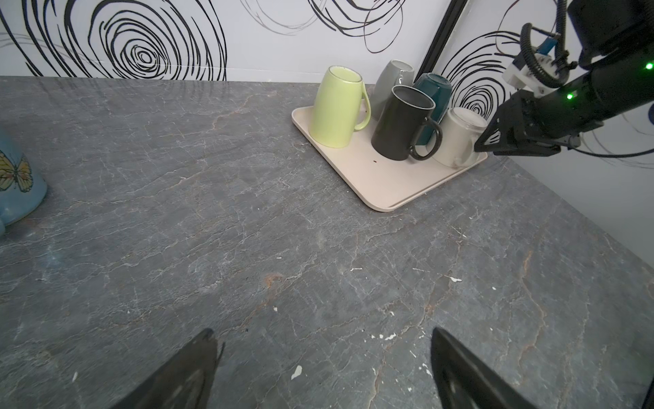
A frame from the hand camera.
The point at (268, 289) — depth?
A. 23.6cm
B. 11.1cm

A. 23.6cm

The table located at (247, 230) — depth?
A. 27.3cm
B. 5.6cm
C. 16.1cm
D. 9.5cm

A. 27.3cm

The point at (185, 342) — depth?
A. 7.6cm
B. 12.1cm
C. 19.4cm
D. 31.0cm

C. 19.4cm

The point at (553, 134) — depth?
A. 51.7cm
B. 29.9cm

B. 29.9cm

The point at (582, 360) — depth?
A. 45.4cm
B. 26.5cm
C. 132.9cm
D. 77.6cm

B. 26.5cm

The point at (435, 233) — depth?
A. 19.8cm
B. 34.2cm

B. 34.2cm

